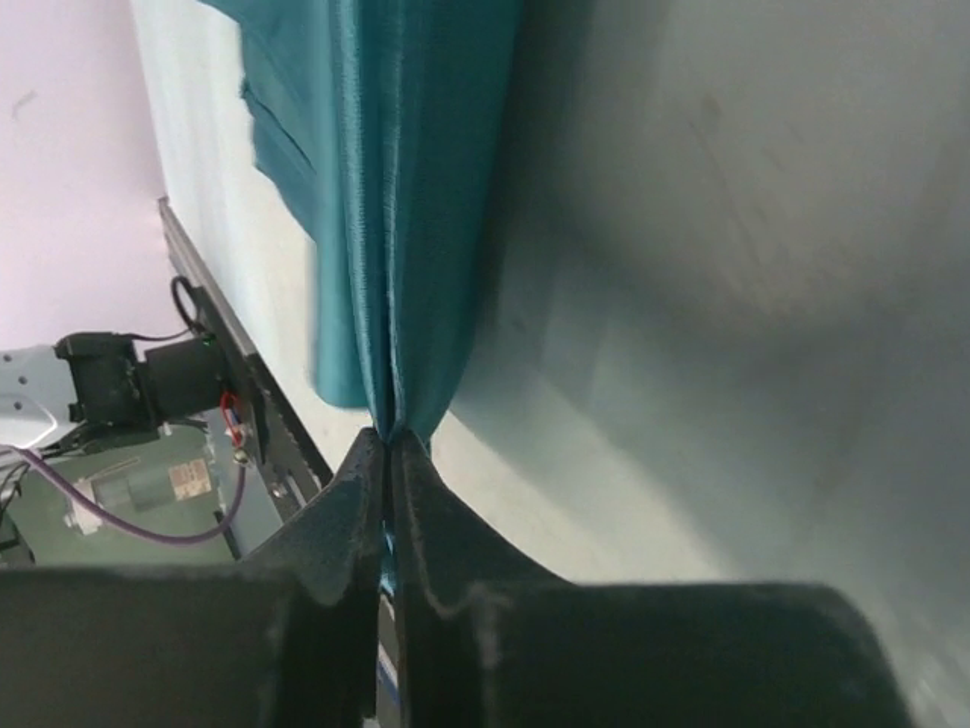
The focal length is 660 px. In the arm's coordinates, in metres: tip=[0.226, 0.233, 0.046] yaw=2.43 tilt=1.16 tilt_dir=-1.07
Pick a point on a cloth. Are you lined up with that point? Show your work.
Cloth: pixel (373, 76)
Where the gripper would land if lowered vertically: (525, 398)
Offset right in the image ≈ -0.004 m
Offset up in the image ≈ 0.076 m
Image right, in the arm's axes = (cos(yaw), sin(yaw)) = (cos(2.43), sin(2.43)) = (-0.757, 0.653)
Image up, in the arm's axes = (-sin(yaw), cos(yaw)) = (-0.653, -0.757)
Move = offset right × image right + offset up × image up = -0.004 × (-0.757, 0.653) + 0.076 × (-0.653, -0.757) = (-0.047, -0.060) m
Goal = tip + move = (0.226, 0.233) + (-0.047, -0.060) = (0.179, 0.173) m
Length of the move = √((-0.047)² + (-0.060)²) = 0.076 m
Lined up (within 0.02 m)? 0.076 ≥ 0.02, so no
